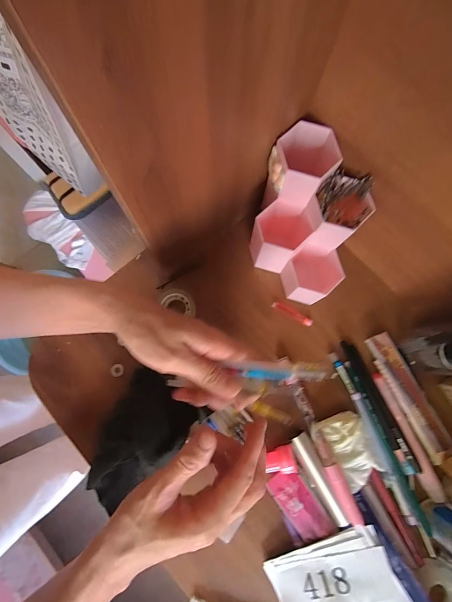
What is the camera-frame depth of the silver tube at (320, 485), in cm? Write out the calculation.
Opposite edges: (297, 435), (341, 527)
Physical size across the view ≈ 10.6 cm
Size in pixels = √((341 - 297)² + (527 - 435)²) = 102 px
Focal length ≈ 290 px
Depth = focal length × physical size / size in pixels = 290 × 10.6 / 102 = 30.1 cm
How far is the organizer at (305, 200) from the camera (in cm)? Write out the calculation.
Opposite edges: (334, 133), (285, 295)
Physical size across the view ≈ 19.1 cm
Size in pixels = √((334 - 285)² + (295 - 133)²) = 169 px
Depth = focal length × physical size / size in pixels = 290 × 19.1 / 169 = 32.8 cm
